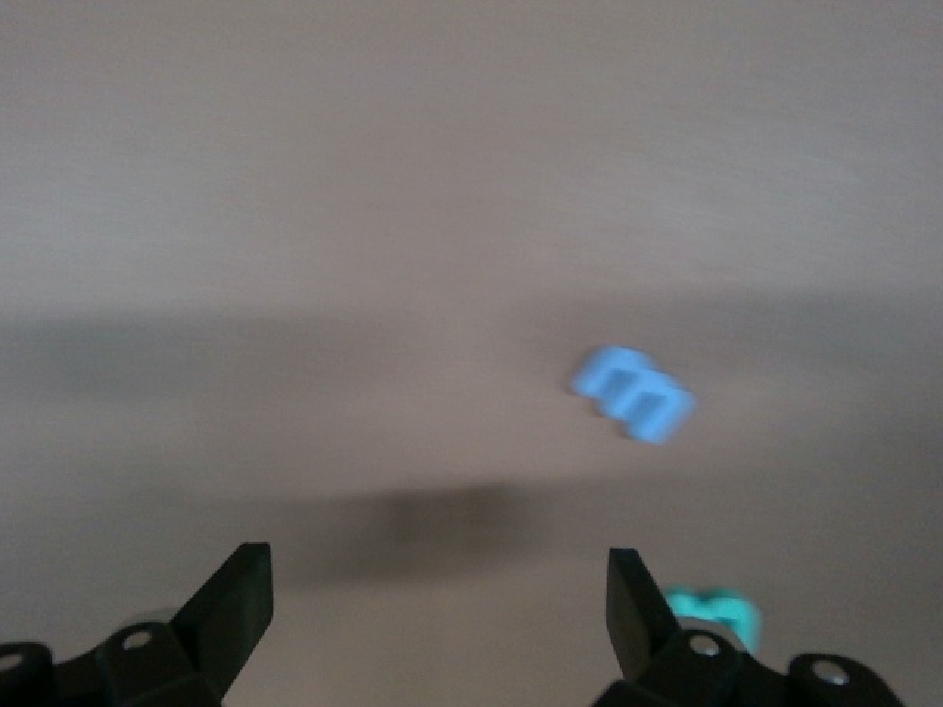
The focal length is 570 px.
Which way in the onboard image, up or down, gets the tool pointing at the light blue letter located at x=635, y=392? Answer in a sentence.
In my own camera frame, to point at the light blue letter located at x=635, y=392 I have to go up.
Left or right: which way must the jaws travel to line up with the light blue letter located at x=635, y=392? Answer in a sentence.
To bring the tool in line with the light blue letter located at x=635, y=392, nudge it right.
Along the gripper's pointing direction, would the light blue letter located at x=635, y=392 lie beyond a 3 in advance?
nope
